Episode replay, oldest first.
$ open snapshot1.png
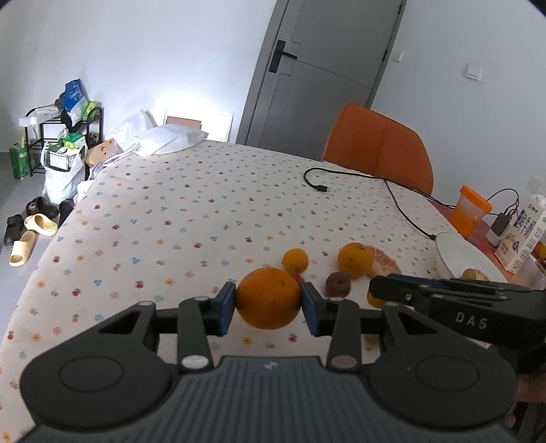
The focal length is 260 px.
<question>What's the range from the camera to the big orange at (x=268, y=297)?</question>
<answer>around 12.8 cm</answer>
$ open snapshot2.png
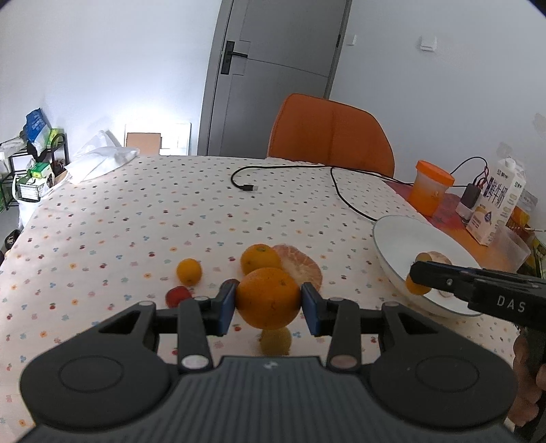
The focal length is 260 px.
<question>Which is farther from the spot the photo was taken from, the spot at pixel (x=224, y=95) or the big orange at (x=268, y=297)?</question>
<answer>the spot at pixel (x=224, y=95)</answer>
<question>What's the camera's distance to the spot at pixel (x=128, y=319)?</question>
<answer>around 8.1 cm</answer>
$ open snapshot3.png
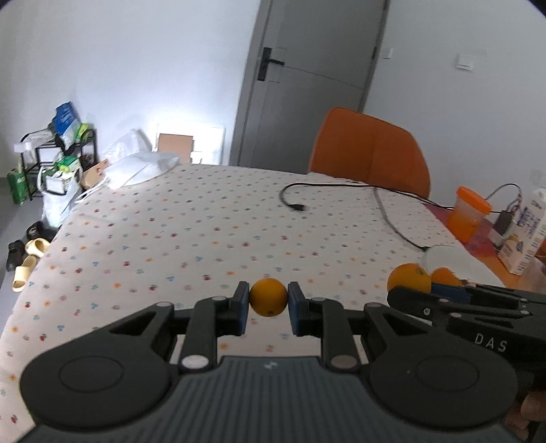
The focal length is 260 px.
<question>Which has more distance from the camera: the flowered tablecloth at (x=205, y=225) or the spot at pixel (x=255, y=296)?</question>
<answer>the flowered tablecloth at (x=205, y=225)</answer>
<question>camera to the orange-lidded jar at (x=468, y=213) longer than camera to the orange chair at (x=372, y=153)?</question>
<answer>no</answer>
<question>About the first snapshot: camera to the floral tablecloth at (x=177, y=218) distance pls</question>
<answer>around 26.4 cm</answer>
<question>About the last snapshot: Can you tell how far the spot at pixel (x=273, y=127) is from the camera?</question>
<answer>around 162.3 cm</answer>
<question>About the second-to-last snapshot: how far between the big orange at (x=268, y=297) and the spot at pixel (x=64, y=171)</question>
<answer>around 182.8 cm</answer>
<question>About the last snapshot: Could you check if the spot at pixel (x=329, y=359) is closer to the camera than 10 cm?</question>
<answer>yes</answer>
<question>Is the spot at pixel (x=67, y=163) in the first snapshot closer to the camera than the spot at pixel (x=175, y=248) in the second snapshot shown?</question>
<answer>no</answer>
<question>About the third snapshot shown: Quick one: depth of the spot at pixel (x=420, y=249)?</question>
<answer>around 38.6 cm</answer>
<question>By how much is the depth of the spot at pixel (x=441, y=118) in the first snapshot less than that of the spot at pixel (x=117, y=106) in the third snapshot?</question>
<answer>31.2 cm</answer>
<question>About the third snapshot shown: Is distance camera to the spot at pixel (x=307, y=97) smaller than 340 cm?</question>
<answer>yes</answer>
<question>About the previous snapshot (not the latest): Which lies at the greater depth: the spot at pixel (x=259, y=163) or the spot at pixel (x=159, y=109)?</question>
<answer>the spot at pixel (x=159, y=109)</answer>
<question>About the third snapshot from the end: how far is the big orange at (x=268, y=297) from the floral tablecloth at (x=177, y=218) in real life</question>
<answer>around 17.4 cm</answer>
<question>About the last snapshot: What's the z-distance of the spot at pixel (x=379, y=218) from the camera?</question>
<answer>around 45.1 cm</answer>
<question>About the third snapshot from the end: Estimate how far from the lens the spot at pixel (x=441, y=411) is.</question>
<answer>around 3.5 cm</answer>
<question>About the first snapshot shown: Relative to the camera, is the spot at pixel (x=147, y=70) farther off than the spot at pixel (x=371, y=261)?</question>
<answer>yes</answer>
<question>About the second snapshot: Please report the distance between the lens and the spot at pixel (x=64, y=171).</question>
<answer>around 125.6 cm</answer>
